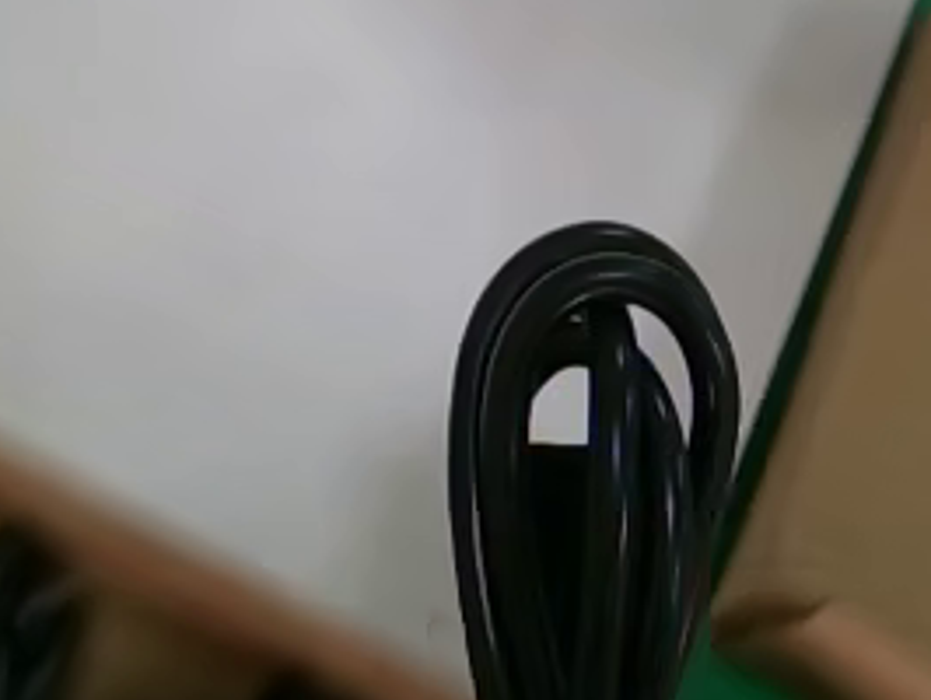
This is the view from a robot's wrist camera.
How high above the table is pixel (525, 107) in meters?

About 0.000m.

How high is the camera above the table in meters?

About 0.331m.

